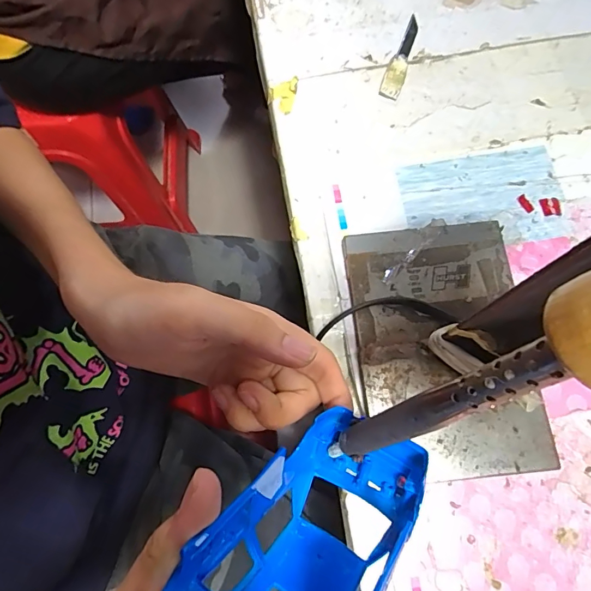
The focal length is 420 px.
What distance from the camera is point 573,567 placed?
22.3 cm

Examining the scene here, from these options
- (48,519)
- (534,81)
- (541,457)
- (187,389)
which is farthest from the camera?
(187,389)

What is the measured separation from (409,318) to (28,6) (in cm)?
53.5

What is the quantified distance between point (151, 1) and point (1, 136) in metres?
0.379

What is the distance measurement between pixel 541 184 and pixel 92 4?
529 mm

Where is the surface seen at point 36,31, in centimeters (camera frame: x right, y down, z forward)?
(-29.7, -30.3, 48.8)

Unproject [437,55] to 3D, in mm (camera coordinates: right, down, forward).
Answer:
(108, -181, 321)

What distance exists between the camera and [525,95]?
1.009ft

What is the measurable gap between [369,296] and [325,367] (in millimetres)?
74

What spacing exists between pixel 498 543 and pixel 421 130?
0.264 metres

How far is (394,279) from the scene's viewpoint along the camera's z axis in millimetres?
261

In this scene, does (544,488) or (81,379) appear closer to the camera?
(544,488)

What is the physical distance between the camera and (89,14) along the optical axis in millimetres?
501

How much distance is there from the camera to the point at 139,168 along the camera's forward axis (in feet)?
2.570

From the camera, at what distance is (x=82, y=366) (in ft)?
1.062

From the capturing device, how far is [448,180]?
29.1 centimetres

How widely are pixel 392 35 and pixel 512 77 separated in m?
0.096

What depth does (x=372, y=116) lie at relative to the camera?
1.012 ft

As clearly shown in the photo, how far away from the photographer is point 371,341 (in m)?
0.251

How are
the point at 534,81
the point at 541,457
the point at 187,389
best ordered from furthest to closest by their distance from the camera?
the point at 187,389
the point at 534,81
the point at 541,457

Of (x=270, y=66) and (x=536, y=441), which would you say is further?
(x=270, y=66)

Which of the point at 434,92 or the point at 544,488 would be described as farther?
the point at 434,92

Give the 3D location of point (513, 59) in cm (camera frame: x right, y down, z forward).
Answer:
(16.4, -17.8, 32.1)
